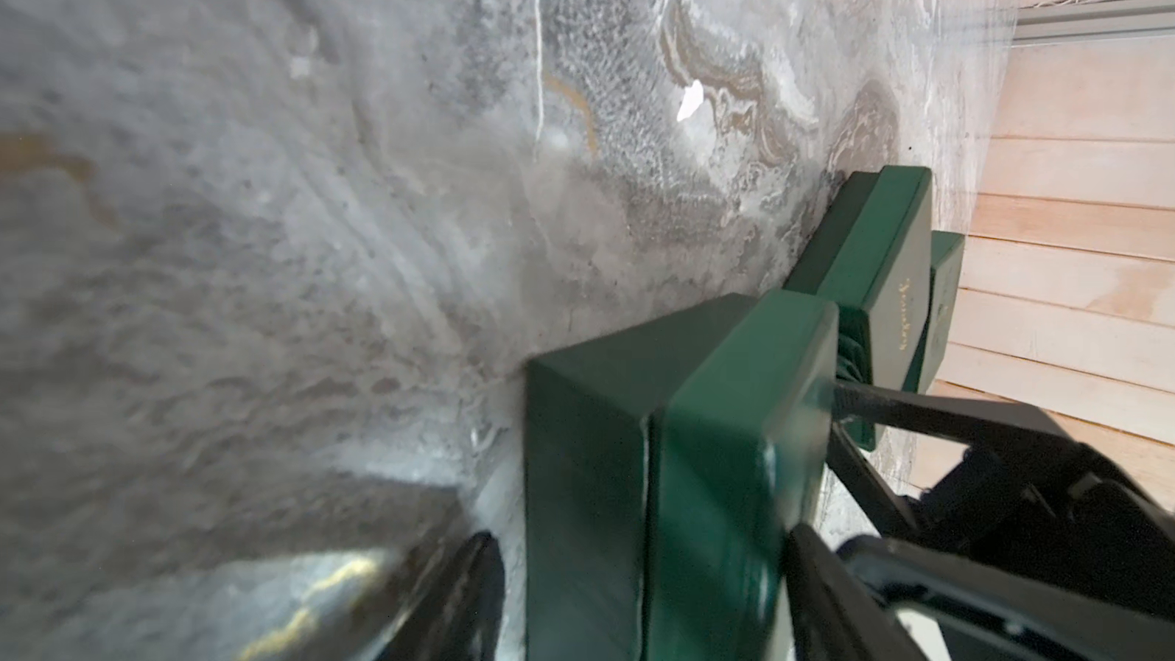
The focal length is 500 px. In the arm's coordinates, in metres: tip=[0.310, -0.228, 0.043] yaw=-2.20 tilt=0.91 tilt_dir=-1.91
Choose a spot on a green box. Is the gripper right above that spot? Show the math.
Green box: at (946, 245)
Spot straight below the gripper: (642, 549)
Offset right in the image ~ 0.275 m
Offset up in the image ~ 0.013 m
Image right, in the arm's axes = (cos(yaw), sin(yaw)) = (cos(-2.20), sin(-2.20)) = (-0.589, -0.808)
Image up, in the arm's axes = (-sin(yaw), cos(yaw)) = (0.808, -0.589)
Move = offset right * image right + offset up * image up = 0.275 * (-0.589, -0.808) + 0.013 * (0.808, -0.589) = (-0.151, -0.230) m
New position = tip + move = (0.310, -0.228) + (-0.151, -0.230) = (0.159, -0.458) m
Length of the move = sqrt((-0.151)**2 + (-0.230)**2) = 0.275 m
Lined up (within 0.02 m)? 0.275 >= 0.02, so no
